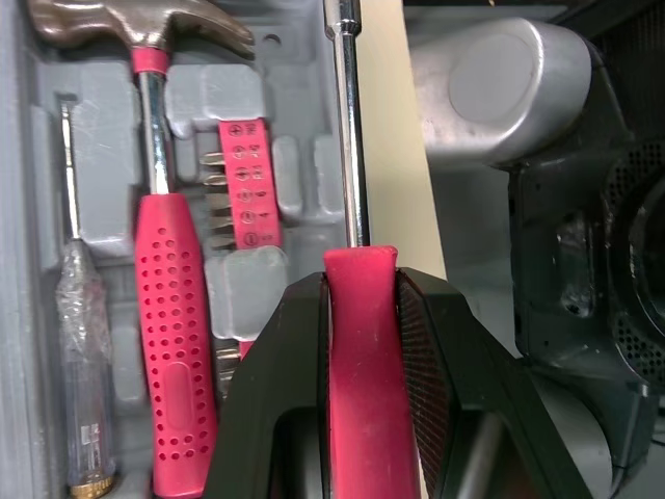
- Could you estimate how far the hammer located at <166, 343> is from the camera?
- about 0.137 m
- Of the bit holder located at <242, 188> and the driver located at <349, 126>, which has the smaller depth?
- the driver
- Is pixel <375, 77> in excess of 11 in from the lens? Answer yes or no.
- no
